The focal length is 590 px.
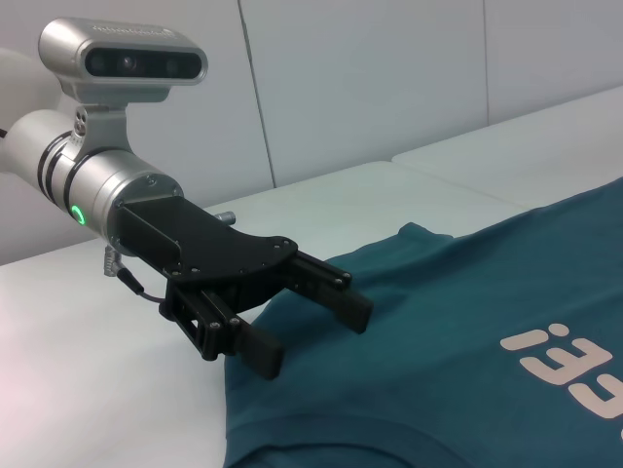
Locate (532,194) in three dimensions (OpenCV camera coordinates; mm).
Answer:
(248, -48, 685)

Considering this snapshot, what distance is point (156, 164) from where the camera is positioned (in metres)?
0.825

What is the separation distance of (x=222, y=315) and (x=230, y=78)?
602 millimetres

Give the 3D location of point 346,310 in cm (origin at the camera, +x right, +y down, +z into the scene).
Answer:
(1.6, 4.2, 33.1)

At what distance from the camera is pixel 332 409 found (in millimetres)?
387

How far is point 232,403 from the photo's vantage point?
0.413 metres

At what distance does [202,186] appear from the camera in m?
0.861

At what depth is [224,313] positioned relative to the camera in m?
0.289

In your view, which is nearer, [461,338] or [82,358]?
[461,338]

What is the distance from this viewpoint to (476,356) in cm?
41.5

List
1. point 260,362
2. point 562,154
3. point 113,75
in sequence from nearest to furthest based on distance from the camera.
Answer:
point 260,362 → point 113,75 → point 562,154

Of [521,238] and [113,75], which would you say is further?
[521,238]

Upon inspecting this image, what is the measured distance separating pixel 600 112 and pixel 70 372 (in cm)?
85.7

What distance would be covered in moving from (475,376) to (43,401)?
0.327 metres

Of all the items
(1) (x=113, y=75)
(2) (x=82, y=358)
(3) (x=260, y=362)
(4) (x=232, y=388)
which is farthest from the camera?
(2) (x=82, y=358)

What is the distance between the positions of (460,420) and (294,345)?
0.490ft

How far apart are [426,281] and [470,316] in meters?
0.070

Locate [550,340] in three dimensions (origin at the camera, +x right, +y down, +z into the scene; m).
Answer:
(0.163, 0.073, 0.417)

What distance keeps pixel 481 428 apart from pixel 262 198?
55.0 centimetres

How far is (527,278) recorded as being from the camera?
0.504 m

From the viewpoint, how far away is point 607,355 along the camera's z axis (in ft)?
1.285

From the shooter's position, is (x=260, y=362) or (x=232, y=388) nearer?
(x=260, y=362)

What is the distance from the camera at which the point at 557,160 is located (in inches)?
30.59
